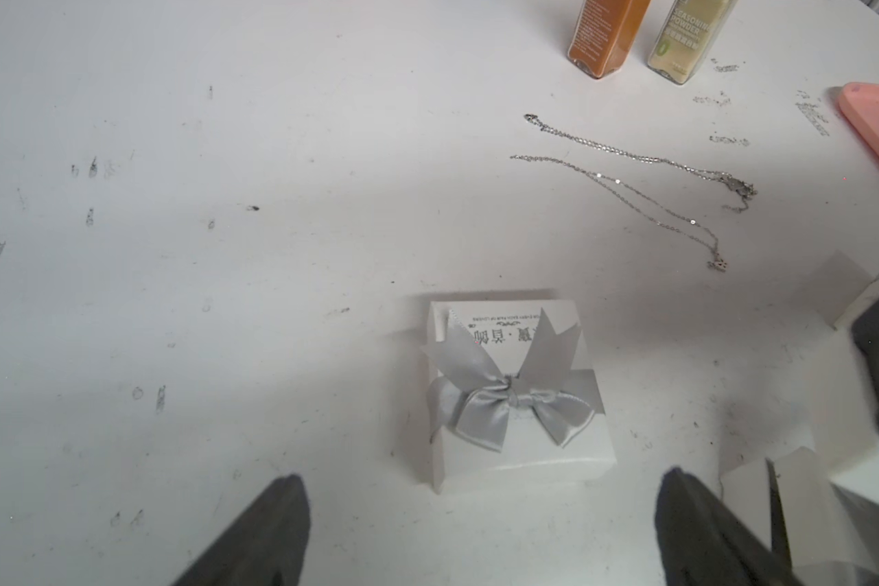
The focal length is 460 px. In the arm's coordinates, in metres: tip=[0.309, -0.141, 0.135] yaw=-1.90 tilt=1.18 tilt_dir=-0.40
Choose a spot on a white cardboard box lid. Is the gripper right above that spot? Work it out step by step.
White cardboard box lid: pixel (538, 453)
Where the gripper would land: (428, 575)
Gap right in the picture ≈ 0.039 m
Gap up in the picture ≈ 0.035 m
Picture right, in the arm's axes = (cos(yaw), sin(yaw)) = (cos(-1.90), sin(-1.90)) = (-0.323, -0.946)
Picture up, in the arm's axes = (-sin(yaw), cos(yaw)) = (0.946, -0.323)
Move = gap right × picture right + gap up × picture up = 0.039 × (-0.323, -0.946) + 0.035 × (0.946, -0.323) = (0.021, -0.048) m
New position = tip + move = (0.309, -0.141) + (0.021, -0.048) = (0.330, -0.189) m
Distance to move = √(0.021² + (-0.048)²) = 0.052 m
Lined up (within 0.02 m)? 0.052 ≥ 0.02, so no
